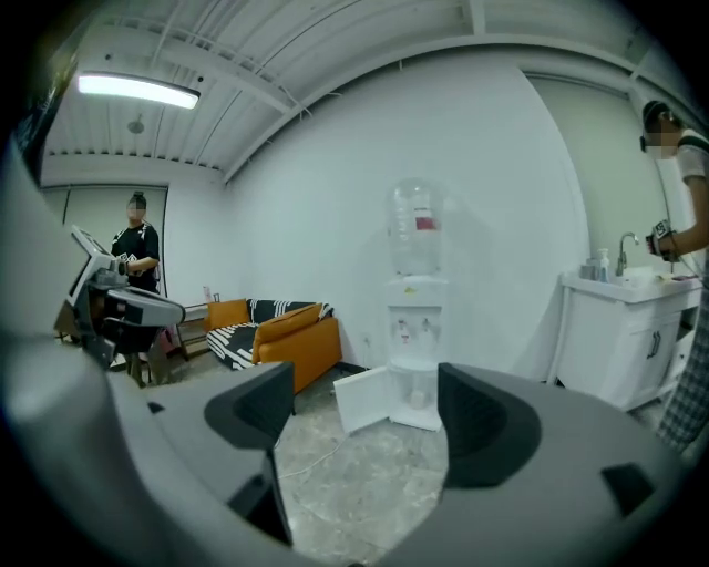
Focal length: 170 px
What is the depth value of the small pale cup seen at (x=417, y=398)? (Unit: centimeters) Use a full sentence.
The estimated depth of the small pale cup seen at (x=417, y=398) from the camera is 82cm.

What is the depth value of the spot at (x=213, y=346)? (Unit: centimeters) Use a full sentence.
The estimated depth of the spot at (x=213, y=346) from the camera is 143cm.

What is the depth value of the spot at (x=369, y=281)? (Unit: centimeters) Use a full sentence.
The estimated depth of the spot at (x=369, y=281) from the camera is 122cm.

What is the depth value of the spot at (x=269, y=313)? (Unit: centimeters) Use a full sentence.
The estimated depth of the spot at (x=269, y=313) from the camera is 174cm.

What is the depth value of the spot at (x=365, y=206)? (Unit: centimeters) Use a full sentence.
The estimated depth of the spot at (x=365, y=206) from the camera is 117cm.

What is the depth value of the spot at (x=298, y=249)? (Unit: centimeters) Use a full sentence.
The estimated depth of the spot at (x=298, y=249) from the camera is 156cm.

